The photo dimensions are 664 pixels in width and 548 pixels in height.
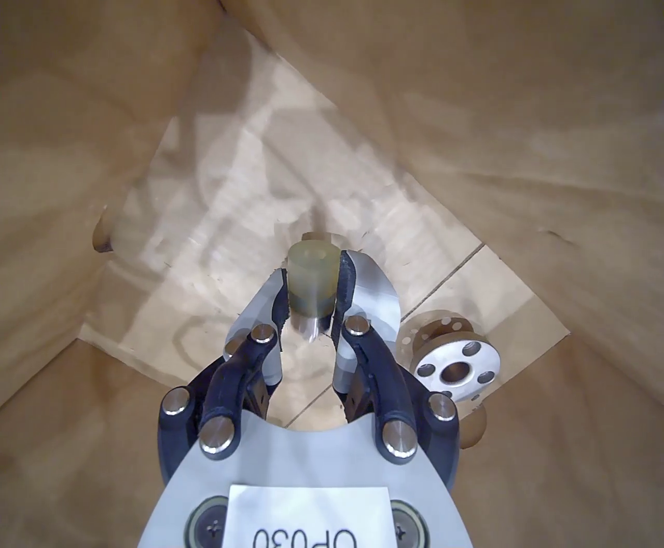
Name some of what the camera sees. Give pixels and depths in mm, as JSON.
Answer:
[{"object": "metal flange", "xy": [457, 366], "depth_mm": 163}, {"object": "short pale yellow cylinder", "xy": [310, 277], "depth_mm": 108}]

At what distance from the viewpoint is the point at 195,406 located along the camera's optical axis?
0.069 m

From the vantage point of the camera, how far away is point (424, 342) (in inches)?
6.52

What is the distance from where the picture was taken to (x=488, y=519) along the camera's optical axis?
0.496 ft

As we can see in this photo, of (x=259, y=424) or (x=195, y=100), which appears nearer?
(x=259, y=424)

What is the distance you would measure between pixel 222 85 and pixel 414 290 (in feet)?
0.489

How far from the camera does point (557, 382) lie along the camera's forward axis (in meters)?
0.163

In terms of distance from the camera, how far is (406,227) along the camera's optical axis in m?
0.137

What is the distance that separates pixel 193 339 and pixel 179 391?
11.1cm

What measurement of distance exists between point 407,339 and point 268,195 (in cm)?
13.0

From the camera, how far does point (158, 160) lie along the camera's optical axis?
0.409ft

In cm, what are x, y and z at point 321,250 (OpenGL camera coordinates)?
(0.0, 0.7, -11.5)

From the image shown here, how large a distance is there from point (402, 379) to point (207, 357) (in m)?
0.152

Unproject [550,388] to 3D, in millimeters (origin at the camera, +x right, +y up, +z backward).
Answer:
(168, -88, -164)

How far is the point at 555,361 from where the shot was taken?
0.554 ft

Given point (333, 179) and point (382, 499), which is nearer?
point (382, 499)

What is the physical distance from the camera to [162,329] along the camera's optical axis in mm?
169
